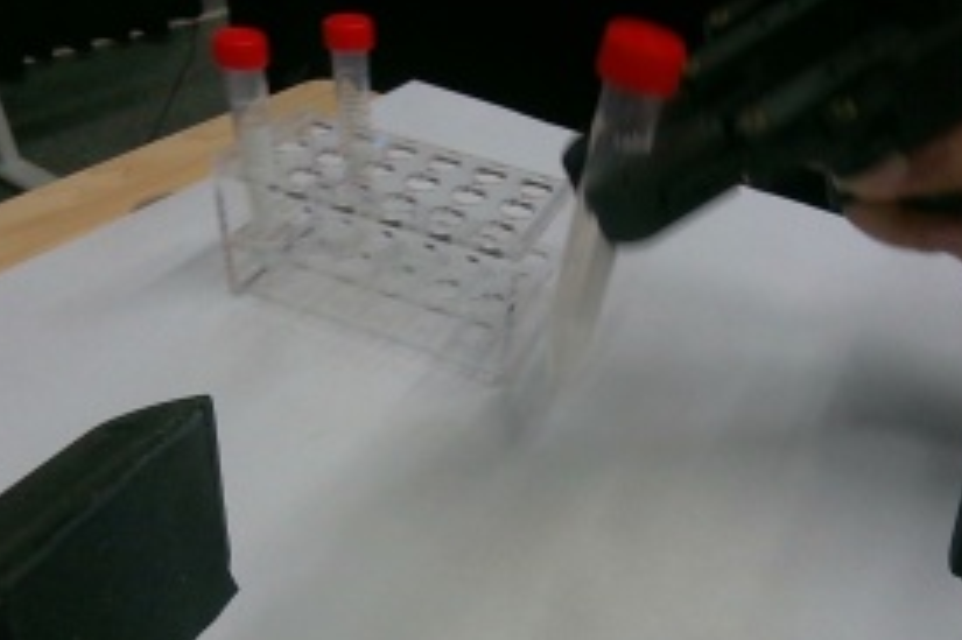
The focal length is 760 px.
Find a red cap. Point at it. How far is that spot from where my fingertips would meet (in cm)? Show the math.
Where the fingertips would meet: at (582, 450), depth: about 11.4 cm
Red cap: at (645, 50), depth: about 18.8 cm
Forward = object depth - fingertip depth = 18.8 - 11.4 = 7.4 cm
Right of the fingertips: about 2.2 cm
Down from the fingertips: about -9.4 cm
Distance = sqrt(forward^2 + right^2 + down^2) = sqrt(7.4^2 + 2.2^2 + (-9.4)^2) = 12.2 cm
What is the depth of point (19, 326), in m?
0.356
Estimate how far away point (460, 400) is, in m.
0.352
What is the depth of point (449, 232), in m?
0.329
